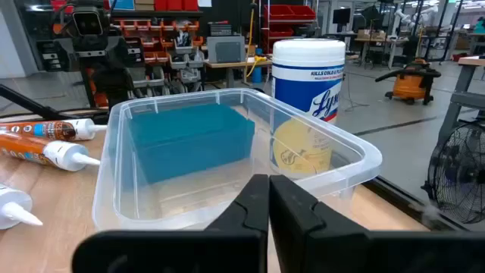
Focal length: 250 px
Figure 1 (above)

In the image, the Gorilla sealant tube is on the left.
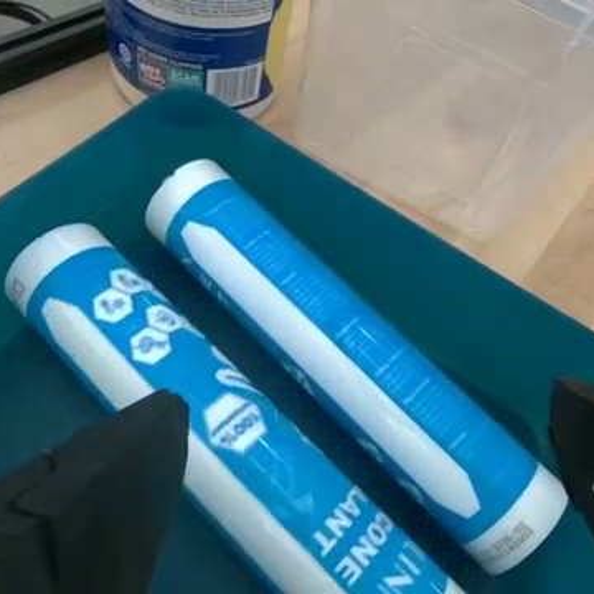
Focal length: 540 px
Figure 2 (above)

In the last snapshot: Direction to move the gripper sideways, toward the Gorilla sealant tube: right.
